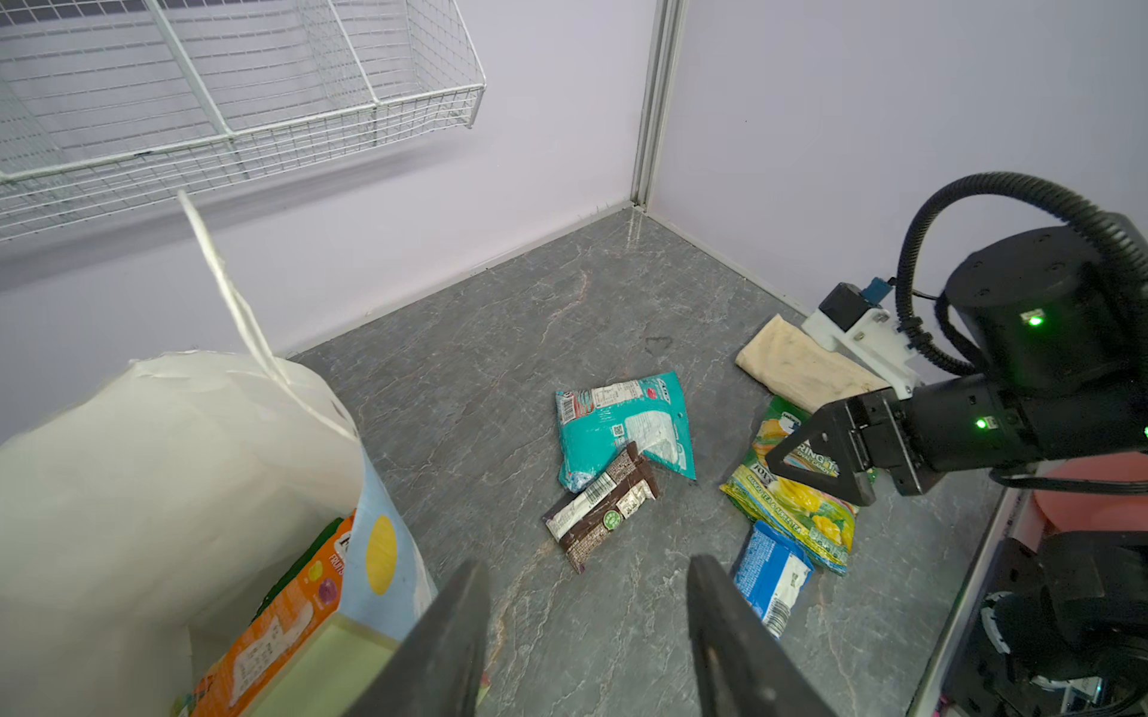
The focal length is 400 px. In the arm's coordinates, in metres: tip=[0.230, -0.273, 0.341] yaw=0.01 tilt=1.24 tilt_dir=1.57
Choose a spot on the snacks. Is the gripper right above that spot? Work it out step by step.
Snacks: at (620, 422)
Going straight down, the gripper lands: below the image
Offset right in the image ≈ 0.063 m
Offset up in the image ≈ 0.240 m
Image right, in the arm's axes = (cos(yaw), sin(yaw)) = (cos(0.01), sin(0.01)) = (1.000, 0.010)
Image up, in the arm's axes = (-sin(yaw), cos(yaw)) = (-0.010, 1.000)
Move = offset right × image right + offset up × image up = 0.063 × (1.000, 0.010) + 0.240 × (-0.010, 1.000) = (0.061, 0.241) m
Goal = tip + move = (0.230, -0.273) + (0.061, 0.241) = (0.291, -0.032) m
Length of the move = √(0.061² + 0.241²) = 0.249 m
Lined up (within 0.02 m)? 0.249 ≥ 0.02, so no
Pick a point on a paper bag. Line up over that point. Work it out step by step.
Paper bag: at (156, 484)
Going straight down, the gripper lands: below the image
Offset right in the image ≈ -0.246 m
Offset up in the image ≈ 0.088 m
Image right, in the arm's axes = (cos(yaw), sin(yaw)) = (cos(0.01), sin(0.01)) = (1.000, 0.010)
Image up, in the arm's axes = (-sin(yaw), cos(yaw)) = (-0.010, 1.000)
Move = offset right × image right + offset up × image up = -0.246 × (1.000, 0.010) + 0.088 × (-0.010, 1.000) = (-0.247, 0.086) m
Goal = tip + move = (0.230, -0.273) + (-0.247, 0.086) = (-0.017, -0.187) m
Length of the move = √((-0.247)² + 0.086²) = 0.262 m
Already lined up (within 0.02 m)? 0.262 ≥ 0.02, so no
